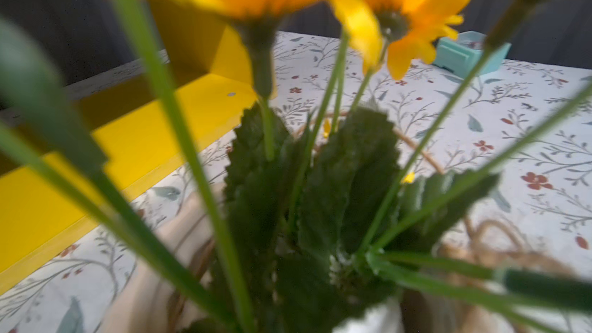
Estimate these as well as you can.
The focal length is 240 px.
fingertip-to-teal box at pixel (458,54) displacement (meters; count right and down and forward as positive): (+0.205, -0.087, +0.276)
